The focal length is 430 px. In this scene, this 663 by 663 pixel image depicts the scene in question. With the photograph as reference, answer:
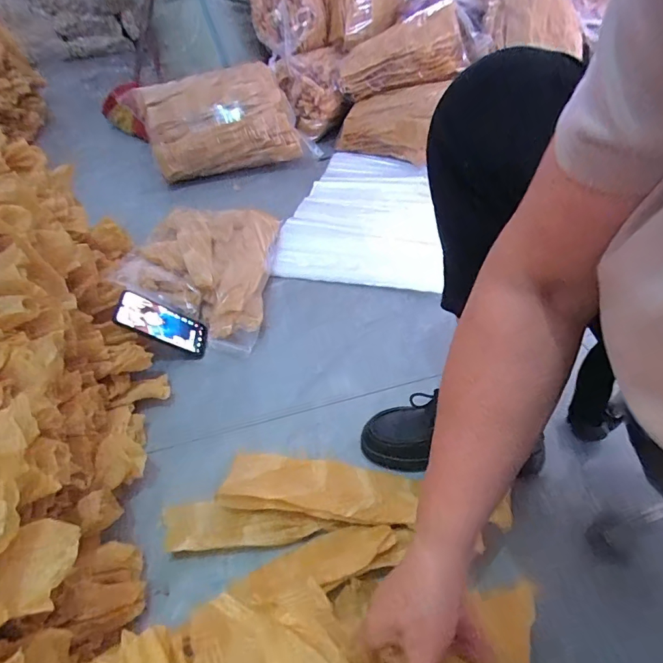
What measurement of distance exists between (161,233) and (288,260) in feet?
0.97

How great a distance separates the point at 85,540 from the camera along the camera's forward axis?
1.730 feet

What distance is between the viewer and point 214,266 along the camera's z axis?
2.942ft

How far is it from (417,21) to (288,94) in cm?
42.5

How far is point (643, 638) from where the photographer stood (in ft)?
1.53

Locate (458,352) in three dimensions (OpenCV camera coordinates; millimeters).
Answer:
(96, 15, 322)

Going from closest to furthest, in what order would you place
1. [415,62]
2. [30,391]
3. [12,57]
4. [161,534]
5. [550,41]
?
[30,391]
[161,534]
[550,41]
[415,62]
[12,57]

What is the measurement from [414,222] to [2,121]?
1.41 meters

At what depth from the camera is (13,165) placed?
739mm

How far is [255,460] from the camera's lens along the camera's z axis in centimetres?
60.7

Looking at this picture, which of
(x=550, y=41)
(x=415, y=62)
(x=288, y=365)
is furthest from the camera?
(x=415, y=62)

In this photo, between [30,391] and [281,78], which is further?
[281,78]

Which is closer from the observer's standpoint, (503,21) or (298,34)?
(503,21)

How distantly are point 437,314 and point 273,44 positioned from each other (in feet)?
3.47

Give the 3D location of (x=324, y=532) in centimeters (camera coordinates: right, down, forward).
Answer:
(-0.8, 25.8, 55.4)

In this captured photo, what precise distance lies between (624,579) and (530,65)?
1.870ft

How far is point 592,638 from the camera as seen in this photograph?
46.6cm

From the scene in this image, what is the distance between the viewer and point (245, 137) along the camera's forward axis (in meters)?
1.17

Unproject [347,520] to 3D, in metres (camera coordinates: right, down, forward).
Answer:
(0.020, 0.236, 0.539)

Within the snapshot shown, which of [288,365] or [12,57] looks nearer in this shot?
[288,365]

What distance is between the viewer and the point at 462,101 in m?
0.43

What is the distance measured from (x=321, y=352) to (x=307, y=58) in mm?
1070

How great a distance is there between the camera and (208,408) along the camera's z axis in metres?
0.71
